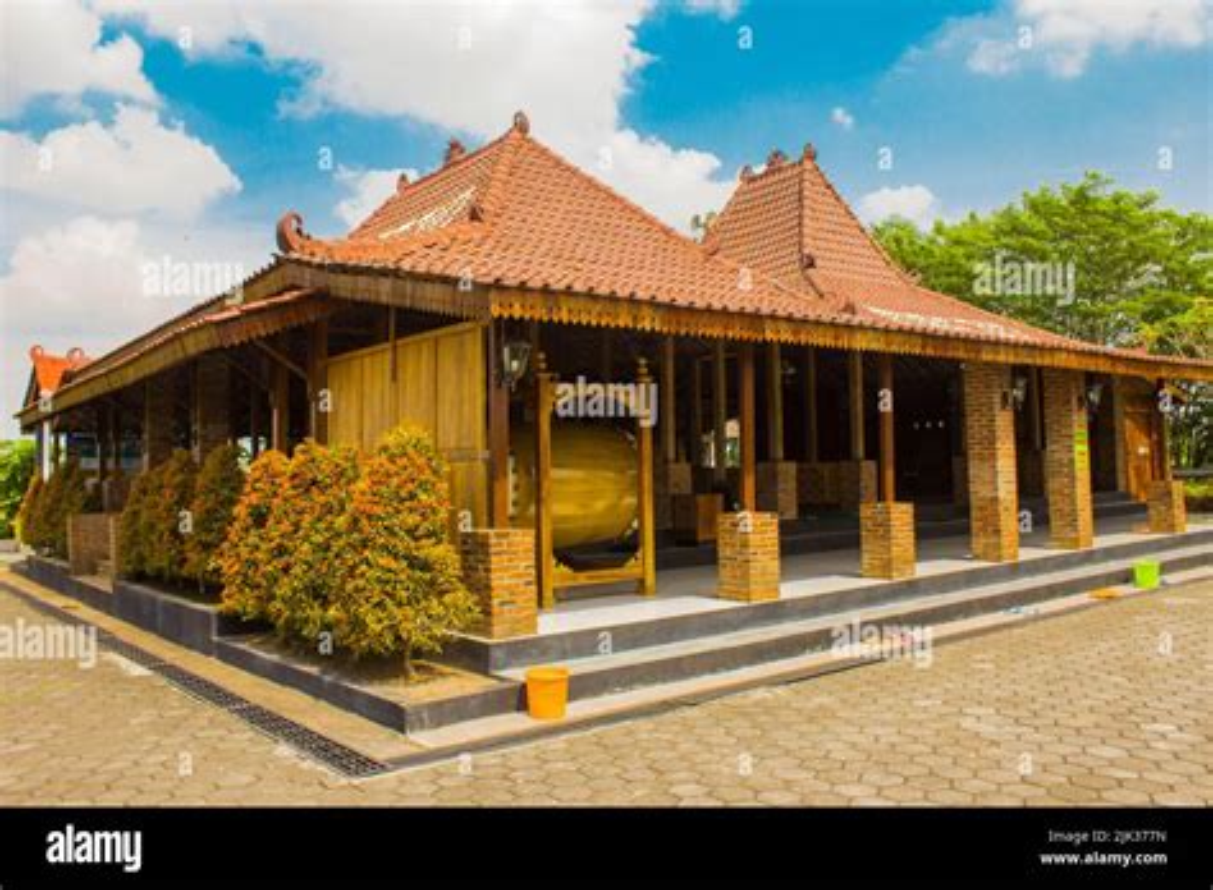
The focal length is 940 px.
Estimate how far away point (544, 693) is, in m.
6.754
